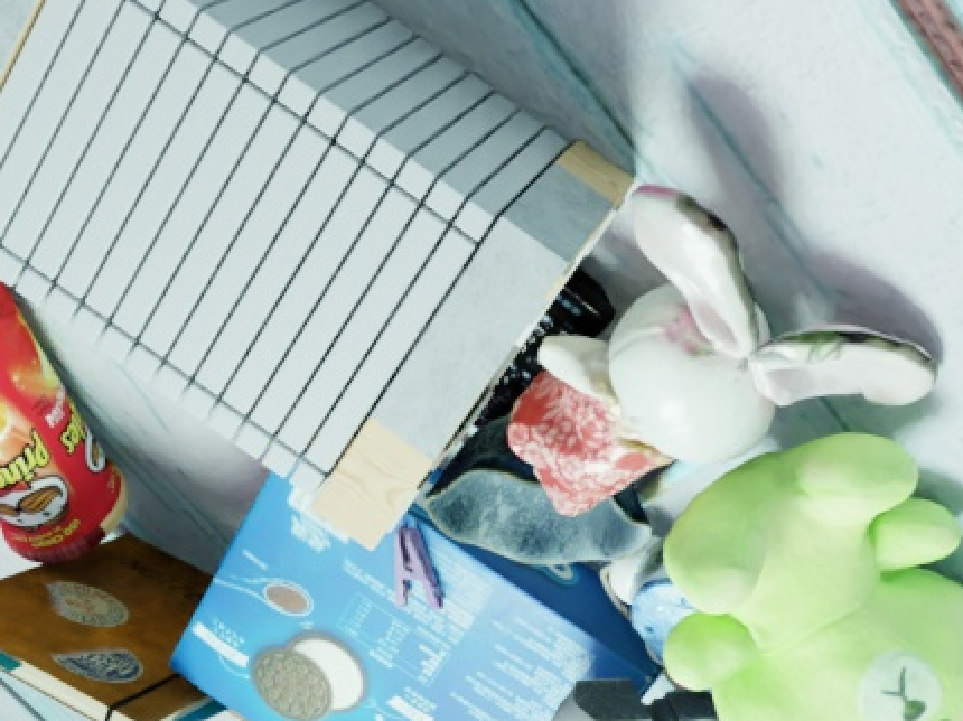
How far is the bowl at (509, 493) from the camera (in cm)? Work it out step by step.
Edge pixels: (464, 444), (656, 547)
Physical size ≈ 10.8 cm
Size in pixels = √((656 − 464)² + (547 − 444)²) = 218 px
Focal length ≈ 2050 px
Depth = focal length × physical size / size in pixels = 2050 × 10.8 / 218 = 101.6 cm
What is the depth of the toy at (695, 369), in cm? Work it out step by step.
Edge pixels: (624, 197), (927, 394)
Physical size ≈ 15.6 cm
Size in pixels = √((927 − 624)² + (394 − 197)²) = 361 px
Depth = focal length × physical size / size in pixels = 2050 × 15.6 / 361 = 88.6 cm
